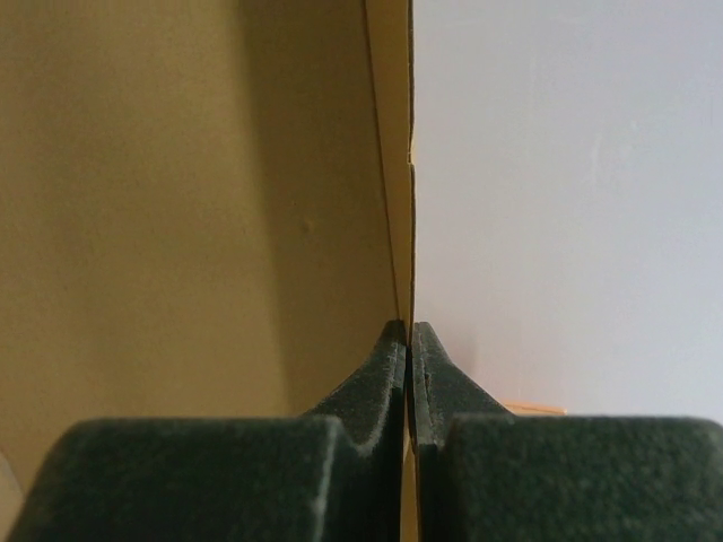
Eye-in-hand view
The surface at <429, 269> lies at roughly 17.0 inches from the camera.
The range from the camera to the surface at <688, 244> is 13.5 inches.
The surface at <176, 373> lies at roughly 8.8 inches from the camera.
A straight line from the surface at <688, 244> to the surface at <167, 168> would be 13.9 inches long.
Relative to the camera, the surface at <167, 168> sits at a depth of 7.6 inches.
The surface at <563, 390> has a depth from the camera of 16.9 inches.
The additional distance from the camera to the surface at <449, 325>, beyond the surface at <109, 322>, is 8.9 inches.
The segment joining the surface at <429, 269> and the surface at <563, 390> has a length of 6.5 inches.
